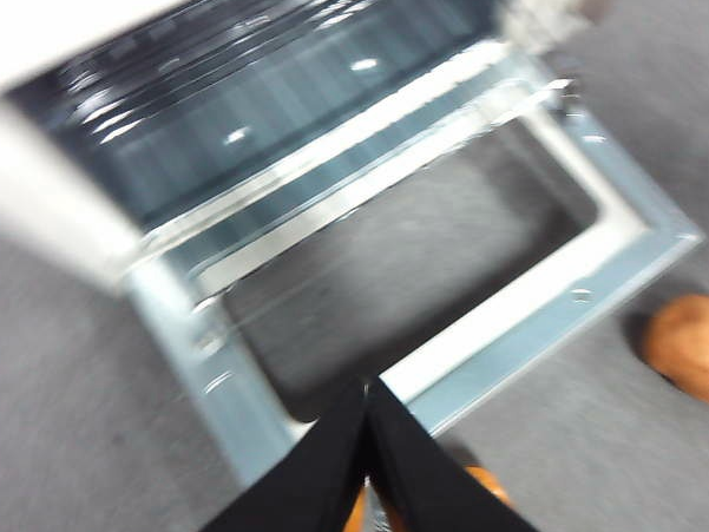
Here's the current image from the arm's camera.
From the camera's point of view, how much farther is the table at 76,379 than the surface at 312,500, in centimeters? approximately 24.9 cm
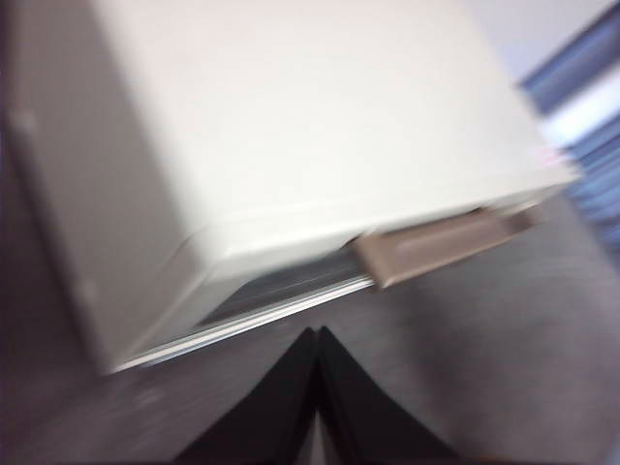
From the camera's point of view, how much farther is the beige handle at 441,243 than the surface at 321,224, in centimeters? approximately 6.4 cm
